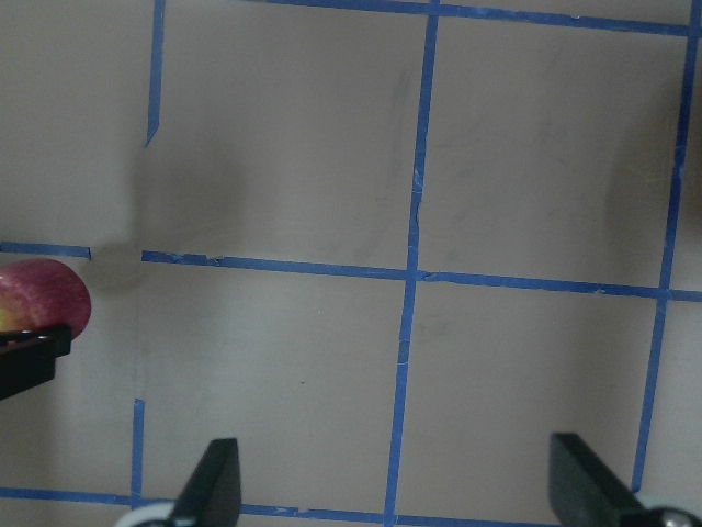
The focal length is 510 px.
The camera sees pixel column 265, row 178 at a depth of 46 cm.
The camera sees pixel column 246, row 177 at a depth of 46 cm.
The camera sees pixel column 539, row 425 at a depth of 48 cm.
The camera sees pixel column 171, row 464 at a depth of 49 cm.
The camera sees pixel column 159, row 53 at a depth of 45 cm.
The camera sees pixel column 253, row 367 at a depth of 48 cm.
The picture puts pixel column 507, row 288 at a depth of 47 cm.
